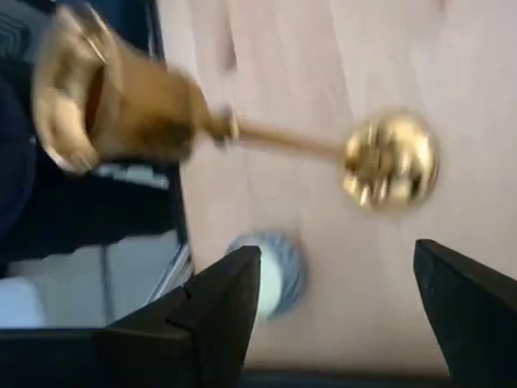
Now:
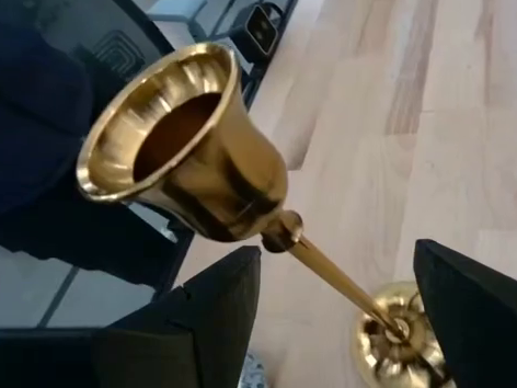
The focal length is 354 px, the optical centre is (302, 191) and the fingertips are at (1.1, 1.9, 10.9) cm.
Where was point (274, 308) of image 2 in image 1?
[273, 194]
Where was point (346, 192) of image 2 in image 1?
[285, 69]
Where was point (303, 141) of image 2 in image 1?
[226, 35]
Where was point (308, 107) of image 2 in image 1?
[214, 2]
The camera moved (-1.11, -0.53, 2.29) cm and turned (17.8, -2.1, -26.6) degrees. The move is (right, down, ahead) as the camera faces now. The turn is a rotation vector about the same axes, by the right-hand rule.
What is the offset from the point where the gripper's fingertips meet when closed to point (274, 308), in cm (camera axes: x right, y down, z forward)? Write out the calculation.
Same point in image 1: (273, 194)
Lens distortion: small
With the camera's turn undone = (273, 194) rotated by (-17.8, 2.1, 26.6) degrees = (260, 292)
Shift in y = 292 − 308 = -16 px
Pixels from centre = 292 − 191 = 101 px
Depth = (focal length × move down − pixels from centre × move ahead) / shift = (354 × (-0.53) − 101 × 2.29) / (-16) = (-187.62 − 231.29) / (-16) = -418.91 / (-16) = 26.2 cm
Right of the camera = (x − centre x) × depth / focal length = (274 − 302) × 26.2 / 354 = -2.1 cm
Down from the camera = (y − centre y) × depth / focal length = (308 − 191) × 26.2 / 354 = 8.7 cm
Offset = (right, down, depth) − fingertips = (-2.1, 8.7, 26.2) − (1.1, 1.9, 10.9) = (-3.2, 6.8, 15.3) cm
Between the fingers? no
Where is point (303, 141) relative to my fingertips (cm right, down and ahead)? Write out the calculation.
Same point in image 1: (226, 35)
Lens distortion: small
With the camera's turn undone = (226, 35) rotated by (-17.8, 2.1, 26.6) degrees = (292, 138)
Shift in x = 292 − 303 = -11 px
Pixels from centre = 292 − 302 = -10 px
Depth = (focal length × move right − pixels from centre × move ahead) / shift = (354 × (-1.11) − (-10) × 2.29) / (-11) = (-392.94 − (-22.9)) / (-11) = -370.04 / (-11) = 33.6 cm
Right of the camera = (x − centre x) × depth / focal length = (303 − 302) × 33.6 / 354 = 0.1 cm
Down from the camera = (y − centre y) × depth / focal length = (141 − 191) × 33.6 / 354 = -4.7 cm
Offset = (right, down, depth) − fingertips = (0.1, -4.7, 33.6) − (1.1, 1.9, 10.9) = (-1.0, -6.6, 22.7) cm
Between the fingers? no
